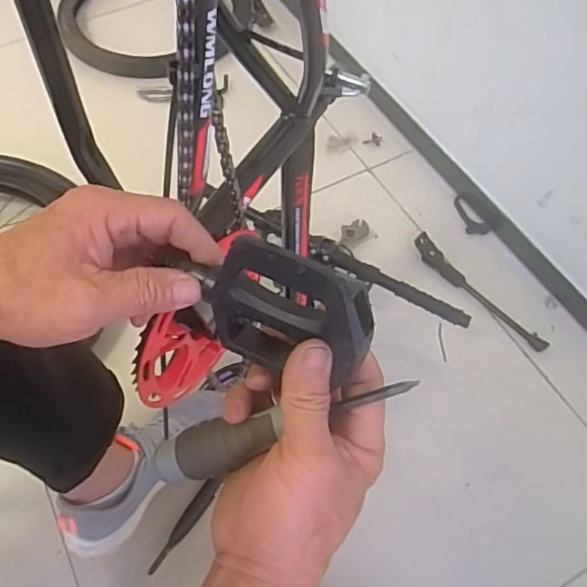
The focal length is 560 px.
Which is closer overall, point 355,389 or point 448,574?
point 355,389

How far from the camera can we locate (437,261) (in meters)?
1.02

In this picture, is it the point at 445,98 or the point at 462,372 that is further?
the point at 445,98

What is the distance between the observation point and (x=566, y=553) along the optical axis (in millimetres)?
768

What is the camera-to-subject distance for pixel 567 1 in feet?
2.55

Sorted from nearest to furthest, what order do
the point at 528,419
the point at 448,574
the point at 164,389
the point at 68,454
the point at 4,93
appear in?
the point at 164,389
the point at 68,454
the point at 448,574
the point at 528,419
the point at 4,93

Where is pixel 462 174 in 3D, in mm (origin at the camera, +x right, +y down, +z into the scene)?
(331, -233, 1107)

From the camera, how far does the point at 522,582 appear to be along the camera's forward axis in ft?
2.45

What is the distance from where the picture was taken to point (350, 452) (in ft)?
0.96

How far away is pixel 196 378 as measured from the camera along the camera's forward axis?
0.50 metres

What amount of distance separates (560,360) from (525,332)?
7.0 cm

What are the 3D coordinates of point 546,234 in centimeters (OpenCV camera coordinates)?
(42.8, -10.0, 95.4)

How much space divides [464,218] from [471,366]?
0.992ft

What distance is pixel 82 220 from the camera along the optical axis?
0.900 feet

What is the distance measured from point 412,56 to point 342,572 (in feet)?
2.98

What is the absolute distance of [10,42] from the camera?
1370 mm

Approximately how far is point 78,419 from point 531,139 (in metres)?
0.80

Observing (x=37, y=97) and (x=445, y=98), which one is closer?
(x=445, y=98)

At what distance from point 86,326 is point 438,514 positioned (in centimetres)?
69.4

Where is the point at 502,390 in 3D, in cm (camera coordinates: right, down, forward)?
(34.3, 16.0, 92.0)

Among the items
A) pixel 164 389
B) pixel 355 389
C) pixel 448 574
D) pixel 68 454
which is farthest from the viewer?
pixel 448 574

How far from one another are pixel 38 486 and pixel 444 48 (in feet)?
3.28

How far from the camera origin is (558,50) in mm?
817
